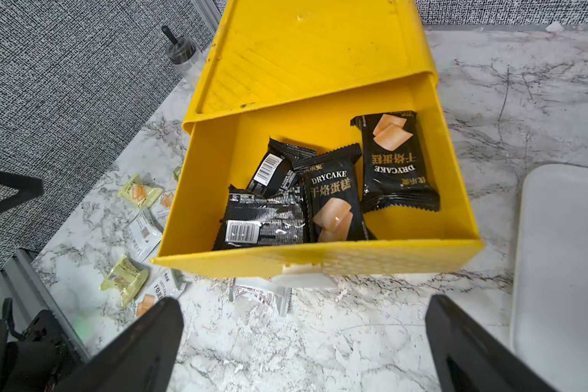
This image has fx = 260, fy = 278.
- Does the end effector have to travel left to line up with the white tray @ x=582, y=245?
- no
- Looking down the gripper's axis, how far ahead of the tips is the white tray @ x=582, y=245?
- about 144 mm
